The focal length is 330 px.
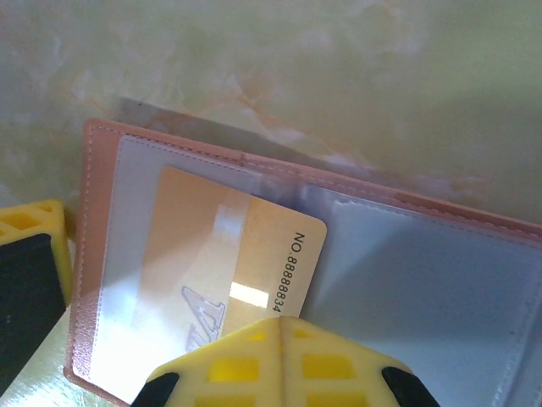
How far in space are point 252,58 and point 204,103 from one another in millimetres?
21

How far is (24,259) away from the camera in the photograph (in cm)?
9.8

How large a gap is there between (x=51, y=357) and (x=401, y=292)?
161 millimetres

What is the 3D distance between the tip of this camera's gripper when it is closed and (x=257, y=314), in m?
0.01

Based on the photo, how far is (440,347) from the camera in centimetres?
8.8

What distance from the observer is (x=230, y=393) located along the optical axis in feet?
0.19

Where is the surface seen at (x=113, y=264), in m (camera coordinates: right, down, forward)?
(-0.057, 0.021, 0.117)

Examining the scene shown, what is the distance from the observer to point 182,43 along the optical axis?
4.27 inches

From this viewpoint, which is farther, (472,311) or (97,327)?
(97,327)

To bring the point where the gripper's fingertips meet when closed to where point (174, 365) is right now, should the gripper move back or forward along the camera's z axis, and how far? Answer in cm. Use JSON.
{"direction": "back", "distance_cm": 2.6}

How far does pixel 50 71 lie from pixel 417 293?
0.516ft

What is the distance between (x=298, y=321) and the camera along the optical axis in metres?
0.09

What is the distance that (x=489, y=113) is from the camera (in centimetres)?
8.0

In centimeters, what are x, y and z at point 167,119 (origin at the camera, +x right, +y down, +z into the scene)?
(-3.7, -2.9, 11.4)

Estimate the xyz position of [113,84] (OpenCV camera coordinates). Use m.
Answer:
(-0.059, -0.044, 0.121)

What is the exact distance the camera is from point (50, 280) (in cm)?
11.1

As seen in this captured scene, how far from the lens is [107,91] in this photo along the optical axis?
123mm

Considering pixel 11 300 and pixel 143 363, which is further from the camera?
pixel 143 363

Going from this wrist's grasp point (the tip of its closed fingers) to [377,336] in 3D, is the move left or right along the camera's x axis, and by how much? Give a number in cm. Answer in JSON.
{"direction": "right", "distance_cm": 2.8}

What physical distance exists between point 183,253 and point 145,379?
5.3cm

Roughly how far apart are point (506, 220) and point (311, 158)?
52mm

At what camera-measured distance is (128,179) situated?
10.9cm

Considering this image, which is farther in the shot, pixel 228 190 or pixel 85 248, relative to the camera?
pixel 85 248

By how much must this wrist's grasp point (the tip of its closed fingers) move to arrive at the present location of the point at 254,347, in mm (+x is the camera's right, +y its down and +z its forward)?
(-6, -4, -19)

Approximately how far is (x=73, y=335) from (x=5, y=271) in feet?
0.15
